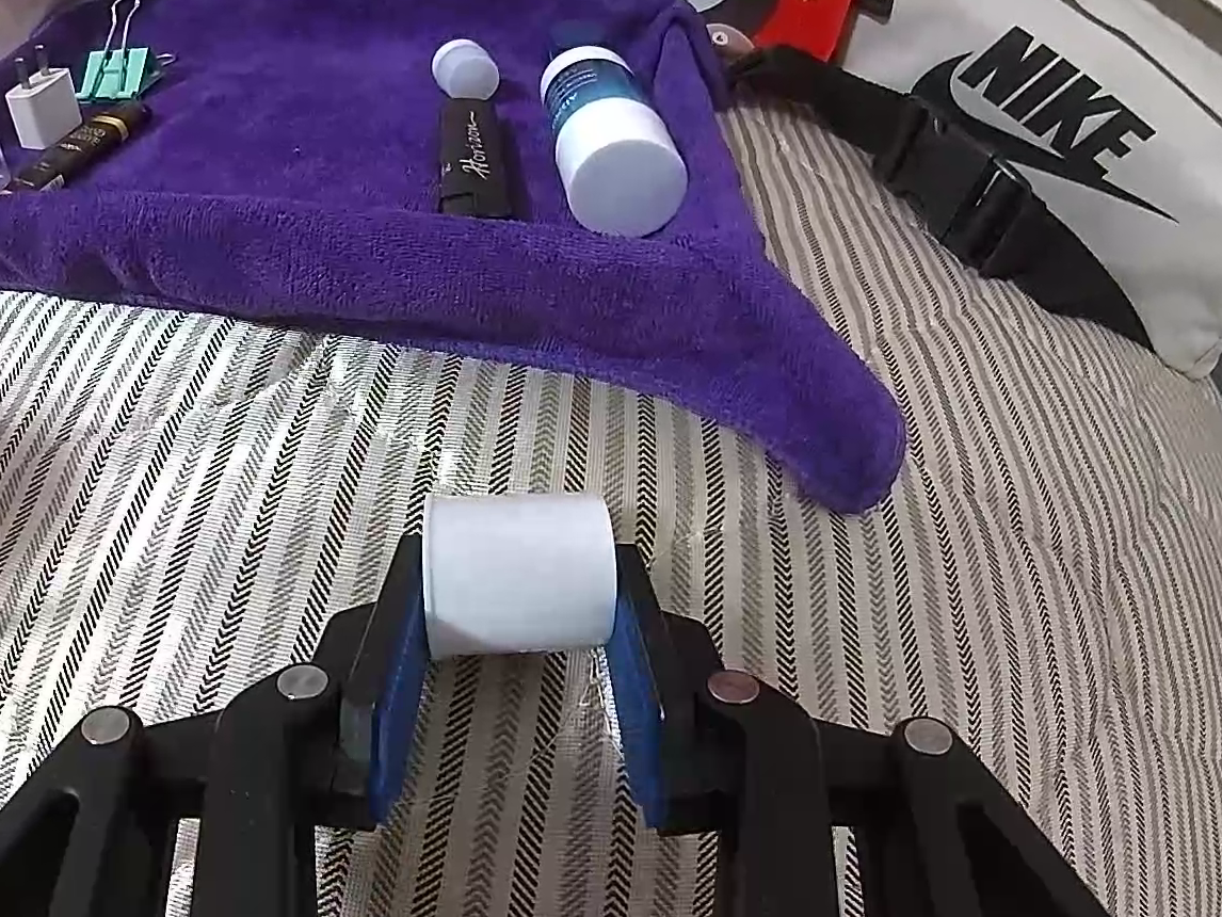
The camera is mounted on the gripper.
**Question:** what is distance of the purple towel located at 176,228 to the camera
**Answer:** approximately 13.7 cm

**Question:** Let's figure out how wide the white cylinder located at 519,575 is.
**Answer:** approximately 3.1 cm

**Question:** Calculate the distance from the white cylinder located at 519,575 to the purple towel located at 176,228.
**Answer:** approximately 11.2 cm

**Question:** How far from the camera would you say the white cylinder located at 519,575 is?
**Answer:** approximately 10.1 cm

